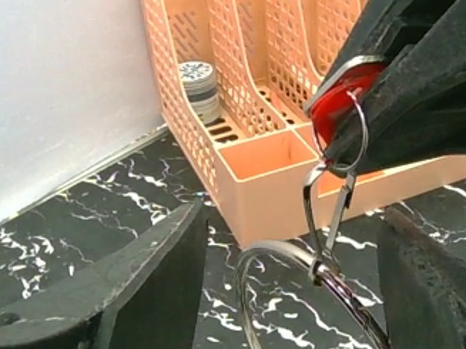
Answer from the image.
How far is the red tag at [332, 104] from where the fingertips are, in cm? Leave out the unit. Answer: 4.5
